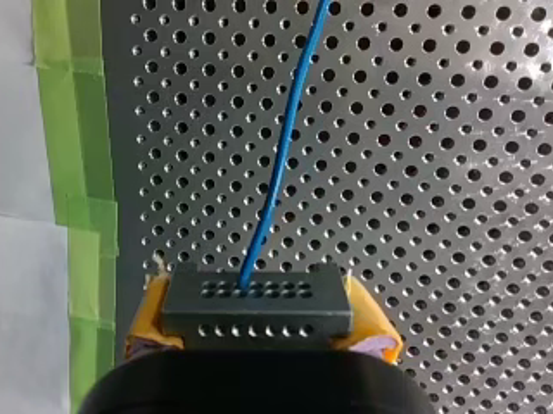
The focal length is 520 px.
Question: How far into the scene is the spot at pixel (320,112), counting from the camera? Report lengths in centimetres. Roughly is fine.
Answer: 35 centimetres

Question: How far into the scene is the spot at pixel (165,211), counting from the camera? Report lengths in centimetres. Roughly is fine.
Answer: 39 centimetres

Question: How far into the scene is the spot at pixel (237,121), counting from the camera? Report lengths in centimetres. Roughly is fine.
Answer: 36 centimetres

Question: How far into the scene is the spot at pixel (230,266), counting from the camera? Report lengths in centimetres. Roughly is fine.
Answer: 40 centimetres

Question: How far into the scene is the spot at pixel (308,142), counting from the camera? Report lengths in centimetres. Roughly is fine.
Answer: 36 centimetres

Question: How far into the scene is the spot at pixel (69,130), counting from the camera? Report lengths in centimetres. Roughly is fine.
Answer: 38 centimetres

